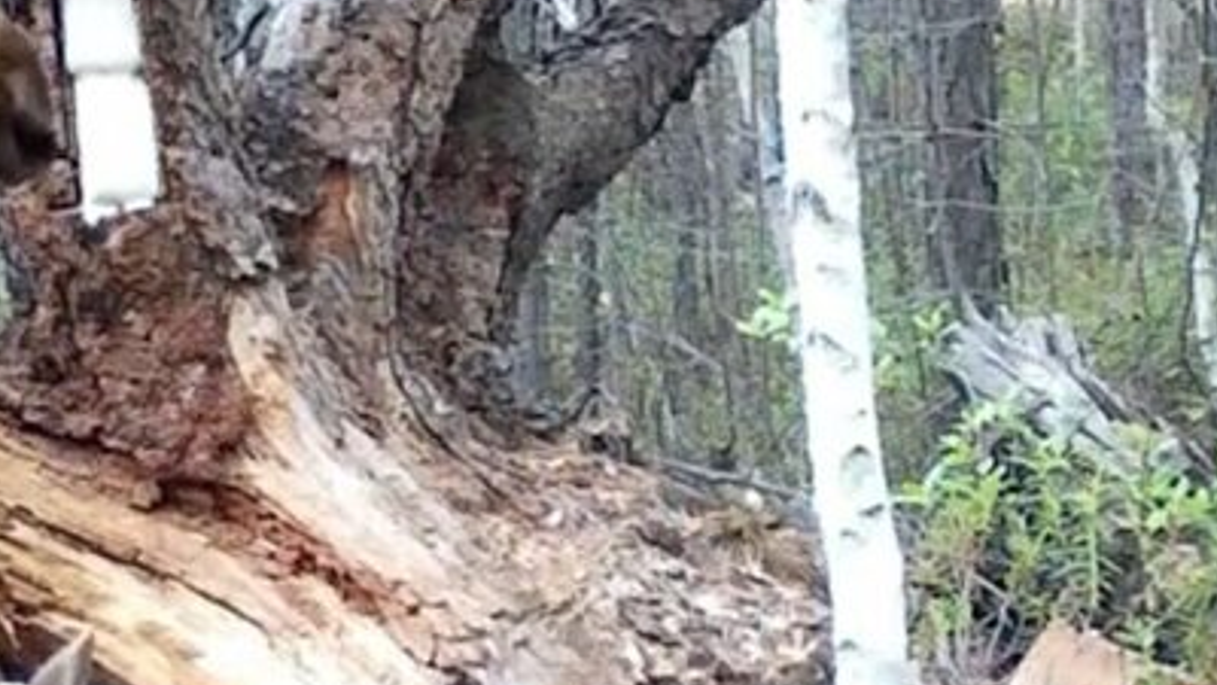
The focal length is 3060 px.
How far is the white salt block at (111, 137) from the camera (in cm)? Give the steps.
Opposite edges: (108, 74), (124, 213)
Real size ~ 29.5 cm
Apparent size = sqrt((124 - 108)**2 + (213 - 74)**2) = 140 px
Depth = focal length * real size / apparent size = 3060 * 29.5 / 140 = 644.8 cm
